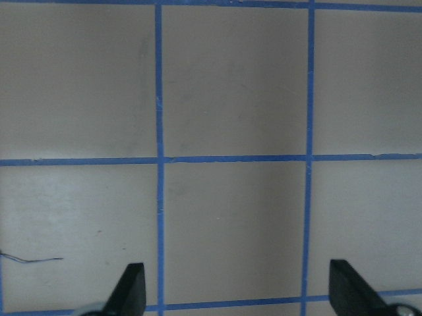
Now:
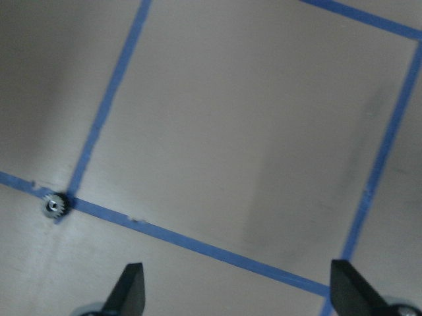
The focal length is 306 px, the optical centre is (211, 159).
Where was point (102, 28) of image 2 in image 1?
out of view
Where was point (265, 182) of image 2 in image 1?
[100, 113]
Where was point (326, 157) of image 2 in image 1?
[128, 88]
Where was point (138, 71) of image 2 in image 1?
[3, 75]
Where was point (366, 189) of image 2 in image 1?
[157, 98]
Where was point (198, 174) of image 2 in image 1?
[61, 122]
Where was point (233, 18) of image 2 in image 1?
[44, 26]
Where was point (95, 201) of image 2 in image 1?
[10, 157]
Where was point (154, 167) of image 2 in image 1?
[35, 127]
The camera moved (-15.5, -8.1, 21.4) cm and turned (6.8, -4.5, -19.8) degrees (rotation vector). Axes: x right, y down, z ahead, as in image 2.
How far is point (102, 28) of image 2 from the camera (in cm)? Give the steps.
Same point in image 1: out of view, so can't triangulate
Depth by eye: about 26.8 cm
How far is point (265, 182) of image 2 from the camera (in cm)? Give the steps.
Same point in image 1: (100, 113)
Lens distortion: small
Corrected for the turn = (100, 113) rotated by (-6.8, 4.5, 19.8) degrees = (143, 120)
Shift in x = 143 - 265 = -122 px
Pixels from centre = 143 - 211 = -68 px
Depth = (focal length * move right - pixels from centre * move ahead) / shift = (306 * (-15.5) - (-68) * 21.4) / (-122) = (-4743 - (-1455.2)) / (-122) = -3287.8 / (-122) = 26.9 cm
